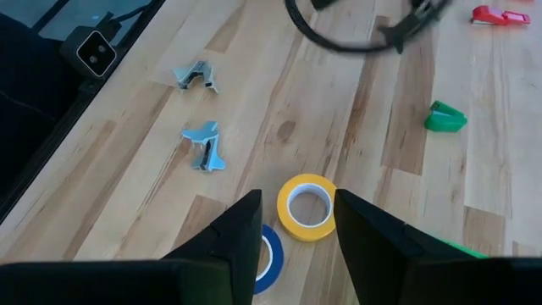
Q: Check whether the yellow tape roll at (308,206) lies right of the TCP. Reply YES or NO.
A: YES
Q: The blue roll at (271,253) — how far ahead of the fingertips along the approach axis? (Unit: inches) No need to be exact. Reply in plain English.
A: Ignoring sideways offset, the blue roll at (271,253) is ahead of the fingertips along the gripper's pointing direction by 4 in.
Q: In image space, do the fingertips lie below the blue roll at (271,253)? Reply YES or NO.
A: NO.
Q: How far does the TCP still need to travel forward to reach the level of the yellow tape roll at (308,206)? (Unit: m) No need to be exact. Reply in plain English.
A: Only counting the approach direction, the yellow tape roll at (308,206) is forward of the fingertip plane by 0.15 m.
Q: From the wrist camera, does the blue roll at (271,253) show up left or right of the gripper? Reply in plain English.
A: Relative to the gripper, the blue roll at (271,253) is on the left.
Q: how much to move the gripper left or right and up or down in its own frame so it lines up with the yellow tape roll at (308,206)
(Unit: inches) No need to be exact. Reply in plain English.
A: To center the yellow tape roll at (308,206) on the tool axis, the gripper moves 1 in to the right and 4 in down.
